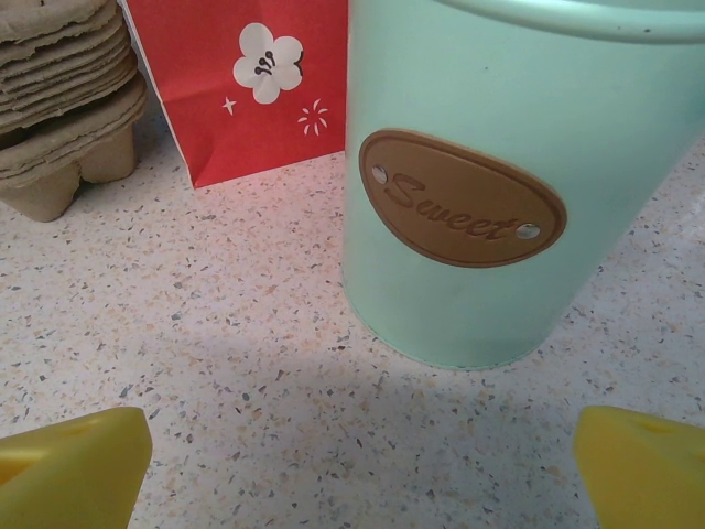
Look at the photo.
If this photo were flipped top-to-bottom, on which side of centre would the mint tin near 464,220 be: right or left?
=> Right.
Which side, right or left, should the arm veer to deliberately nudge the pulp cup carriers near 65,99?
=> Left.
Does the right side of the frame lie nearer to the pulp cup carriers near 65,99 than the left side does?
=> No.
